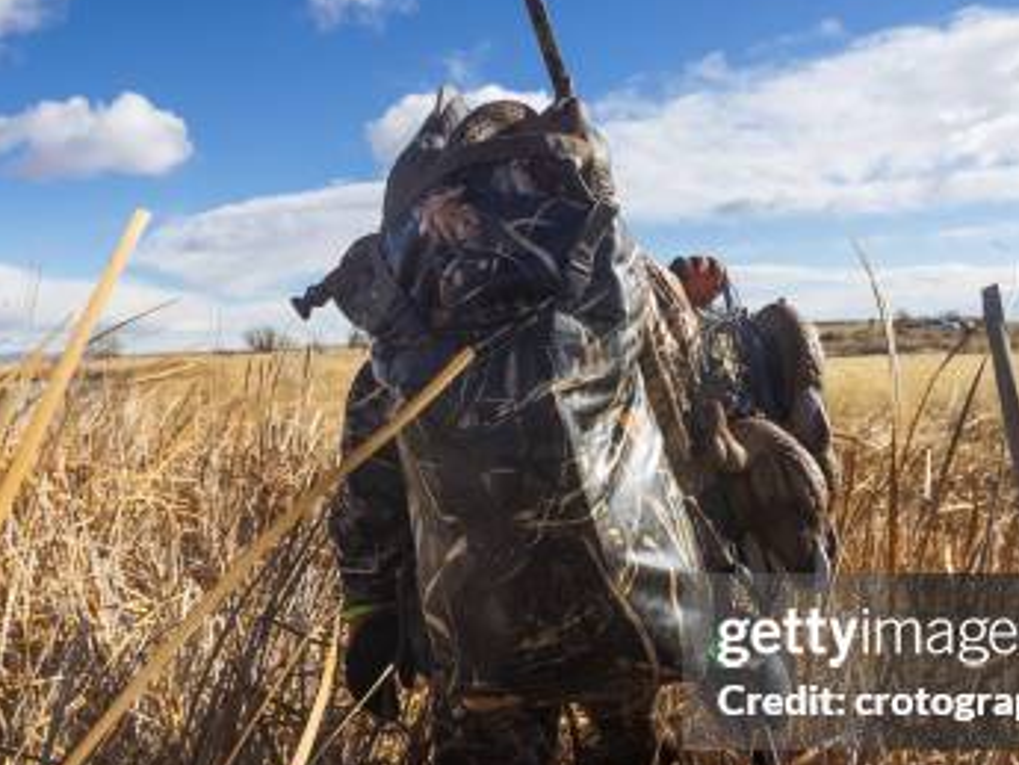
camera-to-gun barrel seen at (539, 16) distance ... 207 cm
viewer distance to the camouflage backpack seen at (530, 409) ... 165 cm
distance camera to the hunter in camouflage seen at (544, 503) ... 166 cm
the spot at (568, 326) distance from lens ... 168 cm
